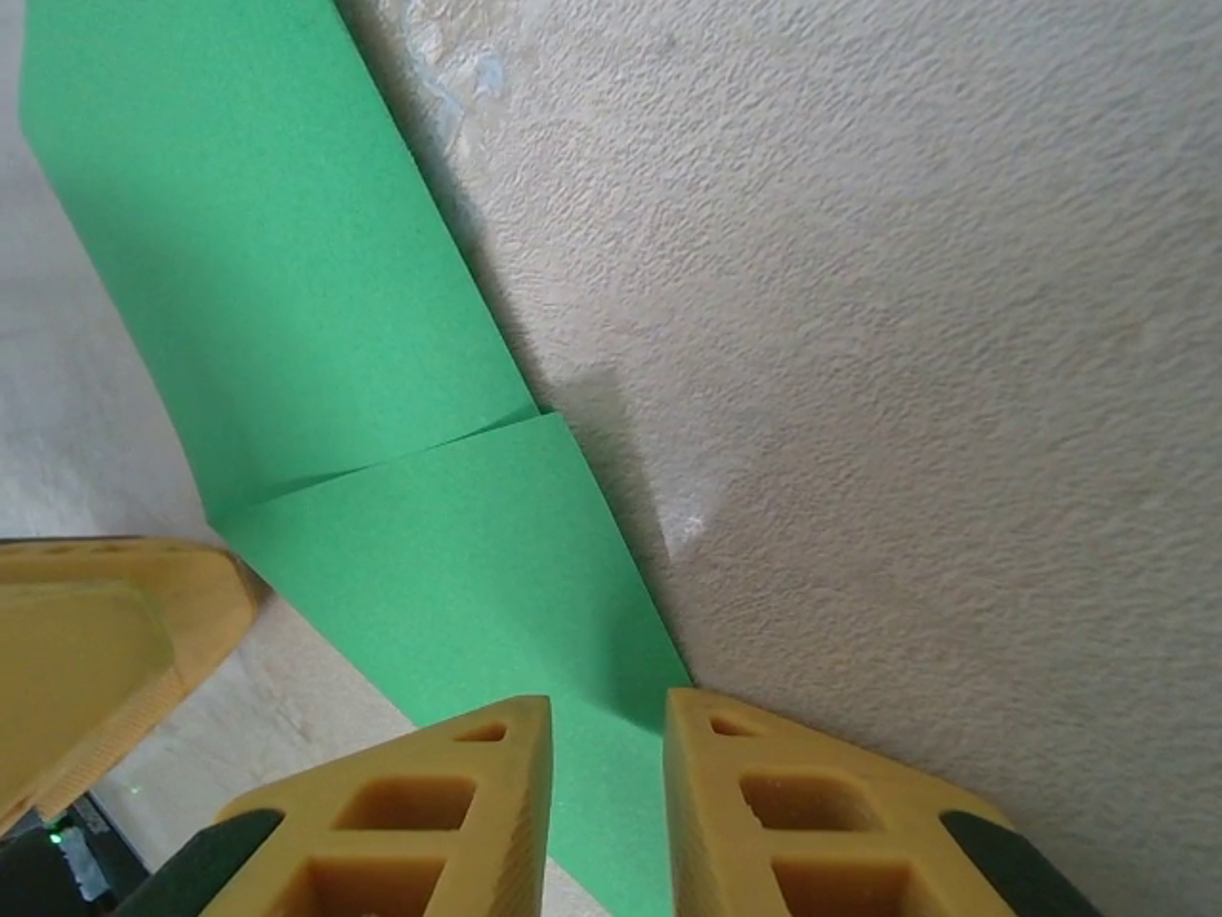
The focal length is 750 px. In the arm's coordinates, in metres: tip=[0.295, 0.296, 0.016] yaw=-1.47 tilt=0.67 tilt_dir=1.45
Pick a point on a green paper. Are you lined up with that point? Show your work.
Green paper: pixel (468, 568)
Going straight down, the gripper lands at: (632, 708)
Offset right in the picture ≈ -0.030 m
Offset up in the picture ≈ 0.011 m
Picture right, in the arm's axes = (cos(yaw), sin(yaw)) = (cos(-1.47), sin(-1.47)) = (0.101, -0.995)
Picture up, in the arm's axes = (-sin(yaw), cos(yaw)) = (0.995, 0.101)
Move = offset right × picture right + offset up × picture up = -0.030 × (0.101, -0.995) + 0.011 × (0.995, 0.101) = (0.008, 0.031) m
Goal = tip + move = (0.295, 0.296) + (0.008, 0.031) = (0.303, 0.327) m
Distance to move = √(0.008² + 0.031²) = 0.032 m
Lined up (within 0.02 m)? 0.032 ≥ 0.02, so no
